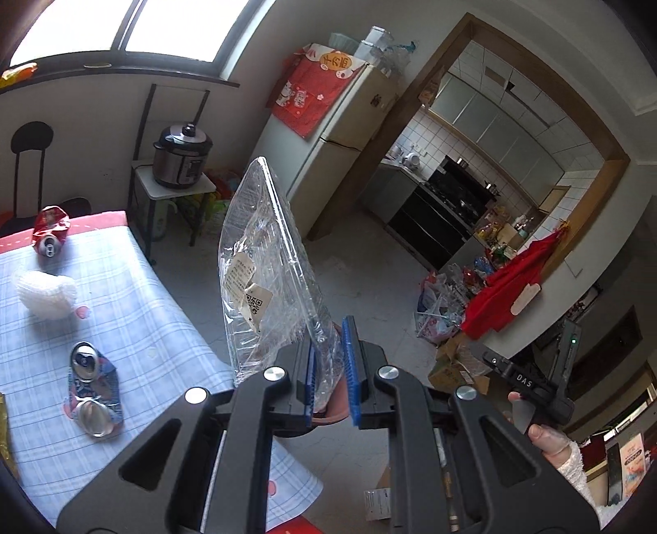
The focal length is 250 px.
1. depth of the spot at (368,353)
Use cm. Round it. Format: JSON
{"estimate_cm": 9}
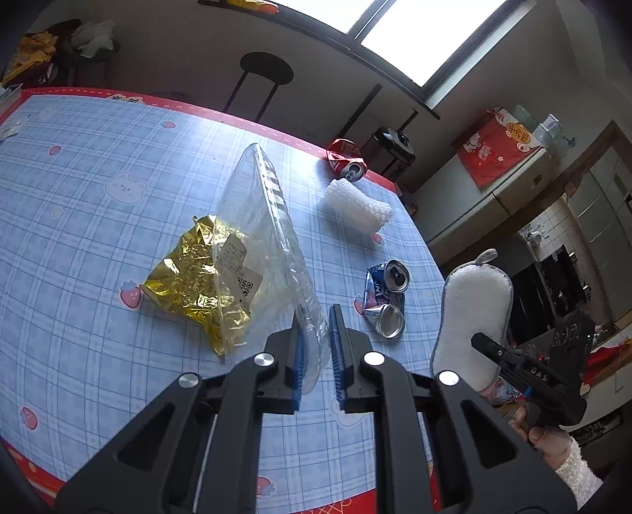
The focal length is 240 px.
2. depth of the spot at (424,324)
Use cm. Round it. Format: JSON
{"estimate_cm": 40}
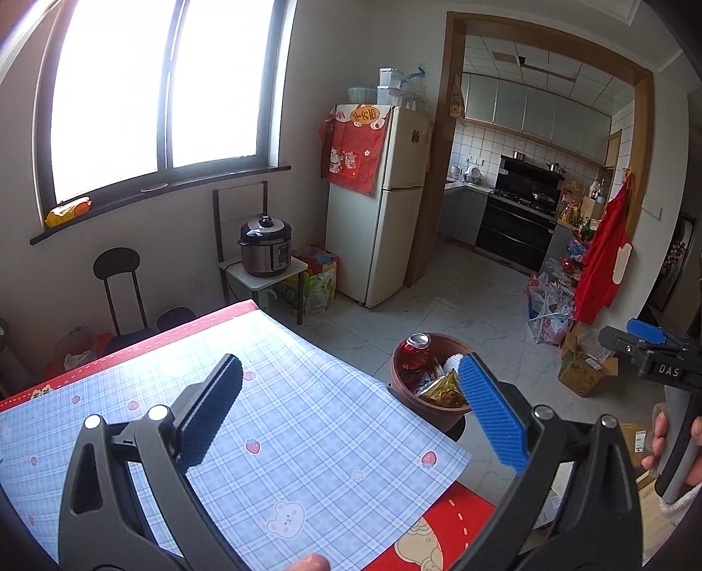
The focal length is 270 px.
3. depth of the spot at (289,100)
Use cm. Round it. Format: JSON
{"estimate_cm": 136}
